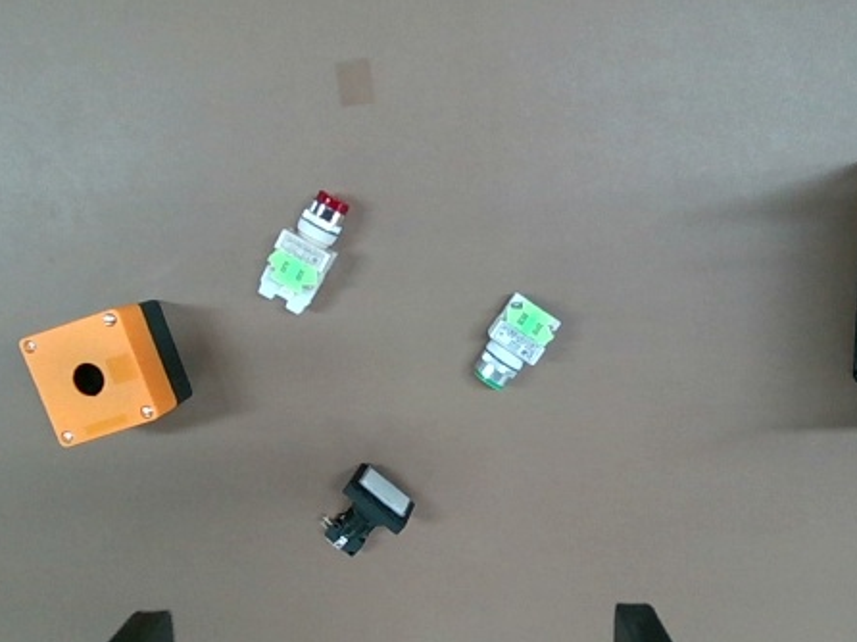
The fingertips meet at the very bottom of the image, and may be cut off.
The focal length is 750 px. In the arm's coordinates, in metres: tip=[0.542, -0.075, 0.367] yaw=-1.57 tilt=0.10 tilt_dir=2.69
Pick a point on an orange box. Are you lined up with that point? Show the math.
Orange box: pixel (108, 373)
Going straight down, the gripper lands at: (454, 336)
Offset right in the image ≈ -0.224 m
Offset up in the image ≈ -0.011 m
Image right, in the arm's axes = (cos(yaw), sin(yaw)) = (cos(-1.57), sin(-1.57)) = (0.001, -1.000)
Image up, in the arm's axes = (-sin(yaw), cos(yaw)) = (1.000, 0.001)
Move = offset right · image right + offset up · image up = -0.224 · (0.001, -1.000) + (-0.011) · (1.000, 0.001) = (-0.011, 0.224) m
Goal = tip + move = (0.542, -0.075) + (-0.011, 0.224) = (0.531, 0.149) m
Length of the move = √((-0.011)² + 0.224²) = 0.224 m
Lined up (within 0.02 m)? 0.224 ≥ 0.02, so no
